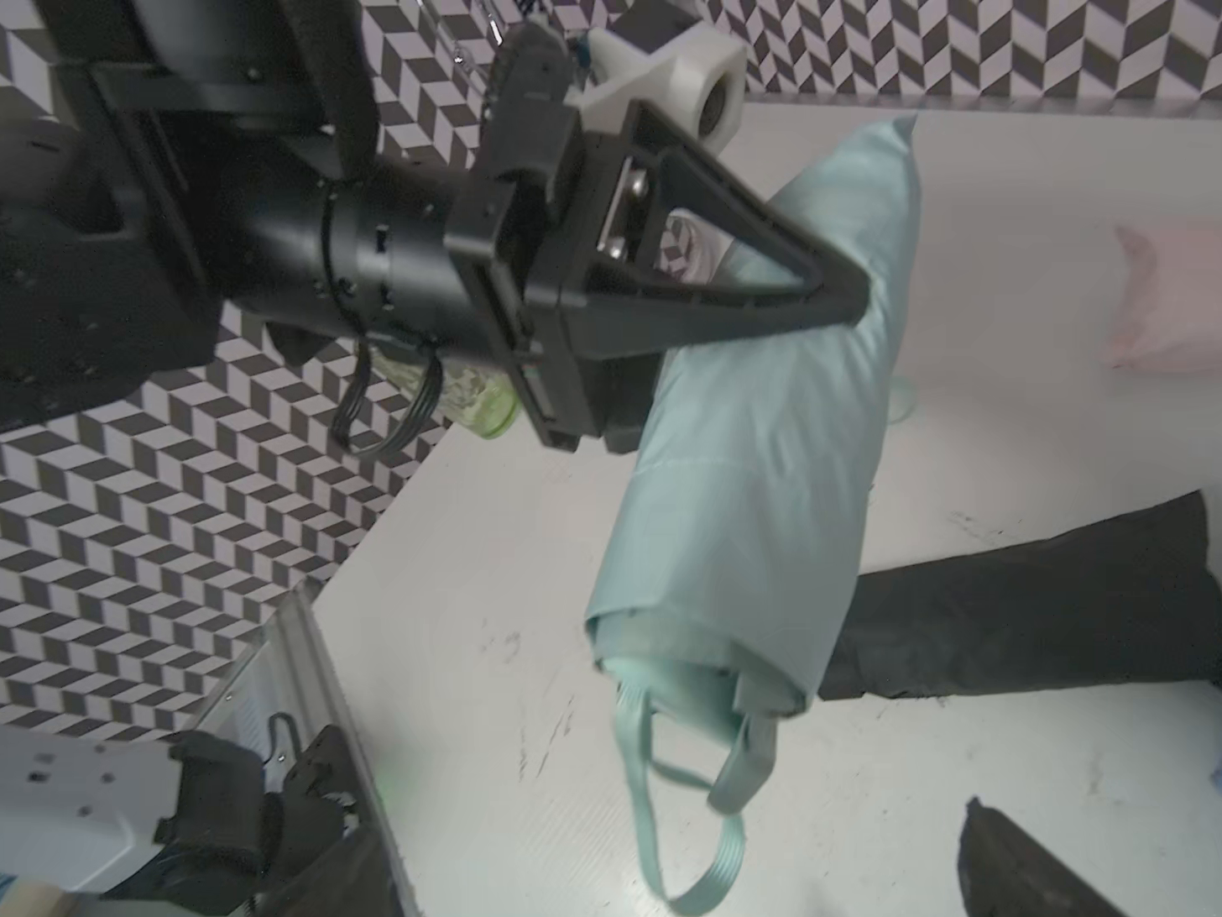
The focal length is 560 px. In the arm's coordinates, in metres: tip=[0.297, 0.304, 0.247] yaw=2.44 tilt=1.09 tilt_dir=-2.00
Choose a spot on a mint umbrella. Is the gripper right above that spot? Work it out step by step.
Mint umbrella: pixel (749, 489)
Spot straight below the gripper: (851, 883)
Offset right in the picture ≈ 0.024 m, after correcting for the viewing angle (in raw pixels, the point is left of the landing spot)
Offset up in the picture ≈ 0.070 m
Picture right, in the arm's axes = (cos(yaw), sin(yaw)) = (cos(2.44), sin(2.44)) = (-0.764, 0.645)
Picture up, in the arm's axes = (-sin(yaw), cos(yaw)) = (-0.645, -0.764)
Move = offset right × picture right + offset up × picture up = 0.024 × (-0.764, 0.645) + 0.070 × (-0.645, -0.764) = (-0.063, -0.038) m
New position = tip + move = (0.297, 0.304) + (-0.063, -0.038) = (0.234, 0.266) m
Length of the move = √((-0.063)² + (-0.038)²) = 0.074 m
Lined up (within 0.02 m)? 0.074 ≥ 0.02, so no
